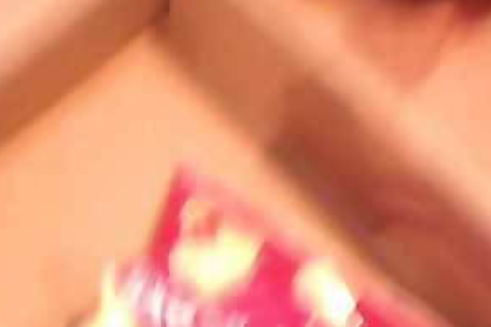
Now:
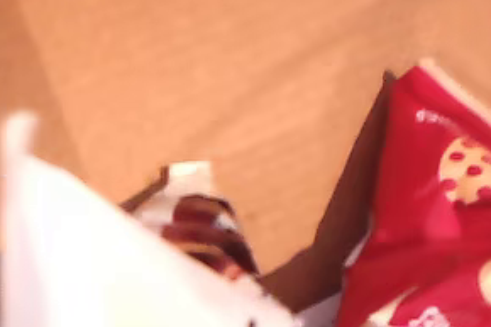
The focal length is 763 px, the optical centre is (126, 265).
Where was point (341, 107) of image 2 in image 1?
[133, 221]
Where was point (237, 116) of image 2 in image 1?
[71, 248]
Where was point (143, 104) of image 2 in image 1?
[10, 261]
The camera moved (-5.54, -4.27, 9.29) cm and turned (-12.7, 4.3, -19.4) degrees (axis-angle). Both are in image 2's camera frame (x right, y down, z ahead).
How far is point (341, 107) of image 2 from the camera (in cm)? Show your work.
Match in image 1: (133, 221)
Lens distortion: small
Without the rotation = (133, 221) rotated by (12.7, -4.3, 19.4) degrees = (120, 45)
Parallax in x = 120 − 341 = -221 px
Pixels from centre = 120 − 126 = -6 px
Depth = (focal length × move right − pixels from centre × move ahead) / parallax = (763 × (-5.54) − (-6) × 9.29) / (-221) = (-4227.02 − (-55.74)) / (-221) = -4171.28 / (-221) = 18.9 cm
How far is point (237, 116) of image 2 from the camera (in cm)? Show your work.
Match in image 1: (71, 248)
Lens distortion: small
Without the rotation = (71, 248) rotated by (12.7, -4.3, 19.4) degrees = (50, 49)
Parallax in x = 50 − 237 = -187 px
Pixels from centre = 50 − 126 = -76 px
Depth = (focal length × move right − pixels from centre × move ahead) / parallax = (763 × (-5.54) − (-76) × 9.29) / (-187) = (-4227.02 − (-706.04)) / (-187) = -3520.98 / (-187) = 18.8 cm
